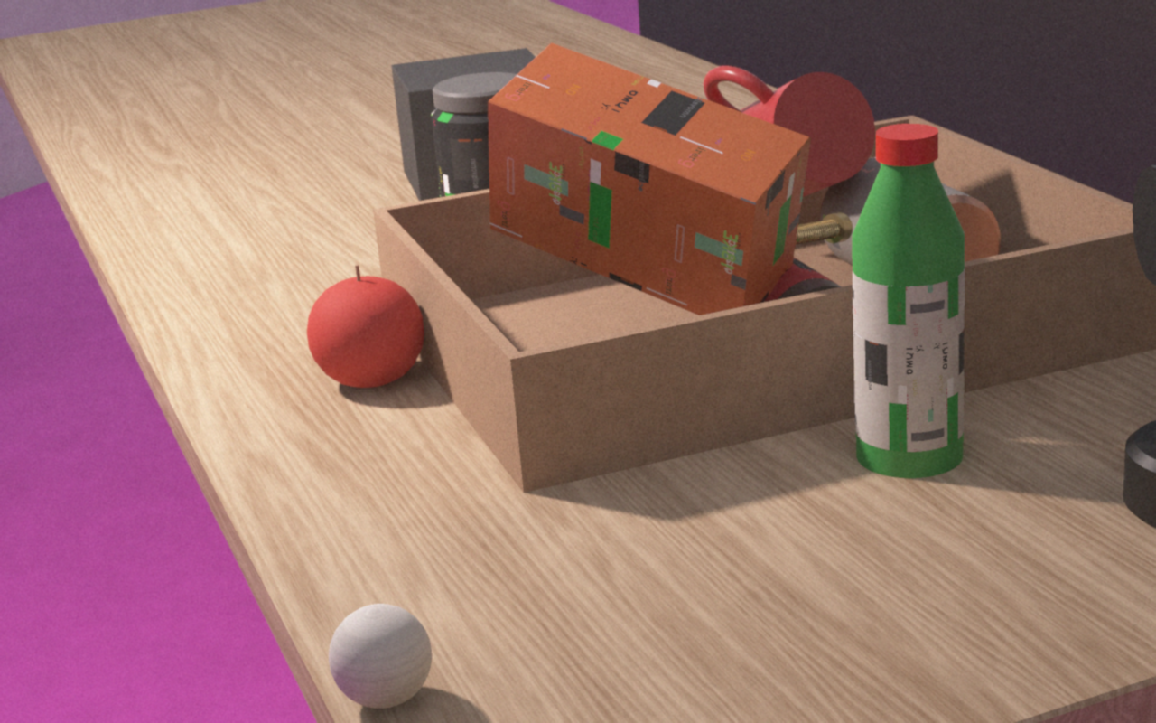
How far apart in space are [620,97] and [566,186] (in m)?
0.058

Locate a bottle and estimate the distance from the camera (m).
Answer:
(908, 313), 0.855 m

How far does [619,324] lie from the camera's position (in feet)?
3.657

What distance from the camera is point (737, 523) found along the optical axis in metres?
0.857

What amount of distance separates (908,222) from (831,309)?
0.102 metres

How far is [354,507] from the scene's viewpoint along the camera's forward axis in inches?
35.72

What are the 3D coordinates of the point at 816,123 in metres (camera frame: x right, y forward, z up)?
(0.152, 1.109, 0.151)

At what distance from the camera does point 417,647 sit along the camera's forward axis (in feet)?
2.345

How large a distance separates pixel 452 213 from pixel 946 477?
0.413 m

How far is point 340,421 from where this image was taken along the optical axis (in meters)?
1.013

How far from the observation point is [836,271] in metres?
1.176

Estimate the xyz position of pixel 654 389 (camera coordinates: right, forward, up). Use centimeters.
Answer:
(4.0, 91.3, -1.4)

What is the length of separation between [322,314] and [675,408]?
0.235m

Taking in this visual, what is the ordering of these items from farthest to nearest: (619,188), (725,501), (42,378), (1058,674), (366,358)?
(42,378)
(366,358)
(619,188)
(725,501)
(1058,674)

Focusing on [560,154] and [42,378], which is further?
[42,378]

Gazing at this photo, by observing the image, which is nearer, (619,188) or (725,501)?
(725,501)

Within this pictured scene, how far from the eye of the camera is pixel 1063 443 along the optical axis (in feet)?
2.992

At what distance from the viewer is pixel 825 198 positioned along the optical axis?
115.4 cm

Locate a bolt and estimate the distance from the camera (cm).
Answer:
(826, 230), 108.9 cm
